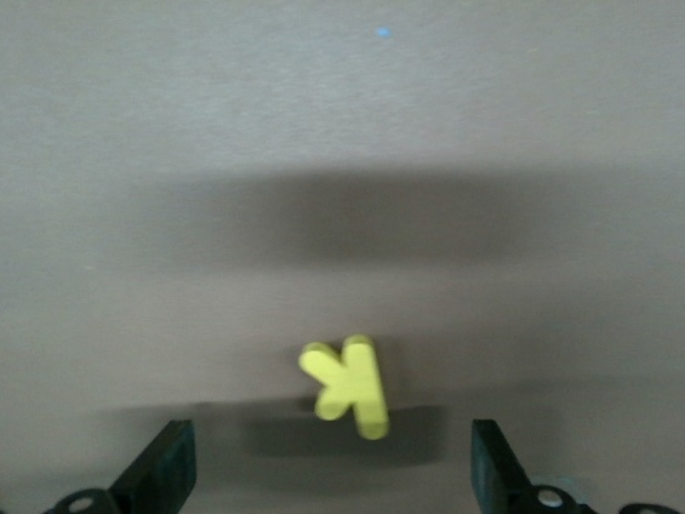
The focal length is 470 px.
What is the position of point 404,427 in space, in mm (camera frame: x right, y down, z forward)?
(21, 58, 159)

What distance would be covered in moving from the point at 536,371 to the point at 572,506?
0.190 feet

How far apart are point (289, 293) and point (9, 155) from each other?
0.094m

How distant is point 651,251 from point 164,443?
15.8cm

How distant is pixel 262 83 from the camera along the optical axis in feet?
0.452

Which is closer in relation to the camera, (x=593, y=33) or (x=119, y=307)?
(x=593, y=33)

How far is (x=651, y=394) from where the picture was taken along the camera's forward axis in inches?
6.04

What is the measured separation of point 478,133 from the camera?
0.454 feet

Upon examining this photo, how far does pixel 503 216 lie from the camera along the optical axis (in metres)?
0.143

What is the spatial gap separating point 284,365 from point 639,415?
12.2 cm

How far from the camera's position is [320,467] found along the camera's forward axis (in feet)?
0.536

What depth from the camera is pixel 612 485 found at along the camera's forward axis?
0.161 m

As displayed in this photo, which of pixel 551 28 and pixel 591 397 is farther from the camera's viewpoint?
pixel 591 397

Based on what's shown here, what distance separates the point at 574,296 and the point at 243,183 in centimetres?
11.0

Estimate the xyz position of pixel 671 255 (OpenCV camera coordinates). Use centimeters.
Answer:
(10.5, -0.1, 14.4)

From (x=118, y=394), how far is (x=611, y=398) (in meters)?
0.166

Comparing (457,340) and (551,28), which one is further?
(457,340)

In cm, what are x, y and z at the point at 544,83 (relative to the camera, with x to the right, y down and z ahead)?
(6.0, -5.1, 13.4)

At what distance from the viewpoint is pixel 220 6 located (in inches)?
5.27

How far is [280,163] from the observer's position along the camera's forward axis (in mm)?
142

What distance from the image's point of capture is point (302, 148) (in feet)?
0.463
